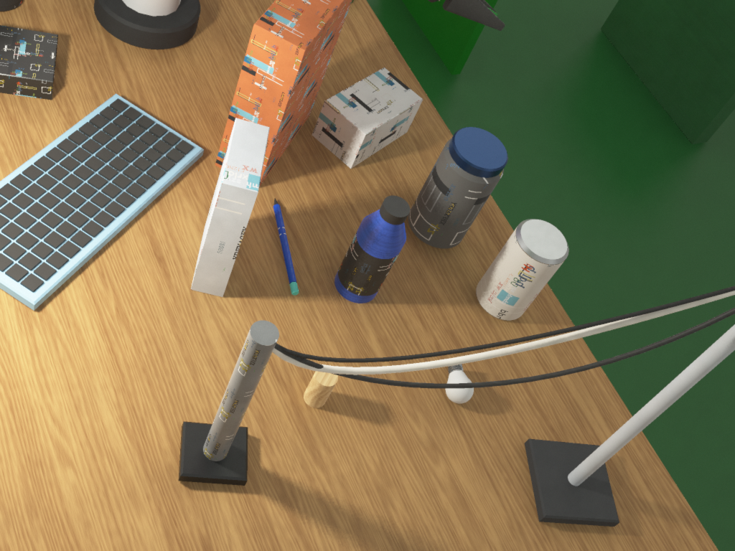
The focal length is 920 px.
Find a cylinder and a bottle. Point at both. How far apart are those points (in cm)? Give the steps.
Cylinder: pixel (319, 389), depth ≈ 93.5 cm
Bottle: pixel (373, 251), depth ≈ 99.4 cm
Difference across the image ≈ 15.2 cm
Depth difference = 99.4 - 93.5 = 5.9 cm
Distance = sqrt(difference across the image^2 + depth difference^2) = sqrt(15.2^2 + 5.9^2) = 16.3 cm
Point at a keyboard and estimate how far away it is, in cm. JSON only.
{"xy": [83, 194], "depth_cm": 101.3}
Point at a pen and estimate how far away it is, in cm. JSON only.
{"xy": [286, 248], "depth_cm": 107.0}
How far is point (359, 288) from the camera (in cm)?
104.4
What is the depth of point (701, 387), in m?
2.44
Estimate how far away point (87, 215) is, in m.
1.00
